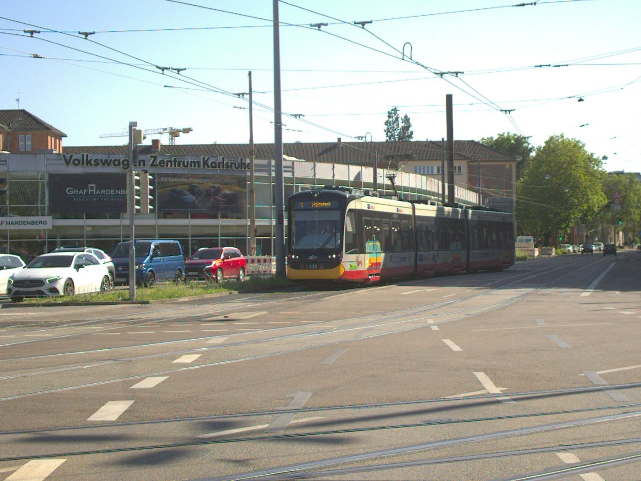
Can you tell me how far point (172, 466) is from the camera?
919 centimetres

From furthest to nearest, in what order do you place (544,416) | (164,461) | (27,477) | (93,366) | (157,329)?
(157,329) → (93,366) → (544,416) → (164,461) → (27,477)

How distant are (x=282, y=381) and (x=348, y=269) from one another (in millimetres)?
31879

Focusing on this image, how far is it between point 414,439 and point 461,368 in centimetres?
558

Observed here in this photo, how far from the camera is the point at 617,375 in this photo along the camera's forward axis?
49.4ft

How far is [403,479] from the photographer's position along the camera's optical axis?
336 inches

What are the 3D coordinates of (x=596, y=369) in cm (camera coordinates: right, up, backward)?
(314, -146, -1561)

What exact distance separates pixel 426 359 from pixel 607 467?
304 inches

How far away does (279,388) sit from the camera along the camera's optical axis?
13946mm

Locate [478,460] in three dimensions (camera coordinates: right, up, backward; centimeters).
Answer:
(110, -151, -950)

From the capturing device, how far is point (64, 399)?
1330 centimetres

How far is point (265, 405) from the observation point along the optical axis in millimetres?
12613

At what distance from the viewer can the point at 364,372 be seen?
15.3 meters

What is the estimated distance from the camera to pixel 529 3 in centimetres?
2438

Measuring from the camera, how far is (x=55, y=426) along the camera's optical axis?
1145 cm

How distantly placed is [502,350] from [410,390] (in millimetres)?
4247

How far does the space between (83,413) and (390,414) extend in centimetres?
274

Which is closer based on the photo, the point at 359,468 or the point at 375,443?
the point at 359,468

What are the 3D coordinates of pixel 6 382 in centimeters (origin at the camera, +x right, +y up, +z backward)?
(-346, -155, -1517)

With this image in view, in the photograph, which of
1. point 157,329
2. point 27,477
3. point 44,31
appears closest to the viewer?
point 27,477

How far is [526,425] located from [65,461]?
3810mm

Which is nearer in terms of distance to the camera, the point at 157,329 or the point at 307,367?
the point at 307,367

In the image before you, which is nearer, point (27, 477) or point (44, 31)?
point (27, 477)
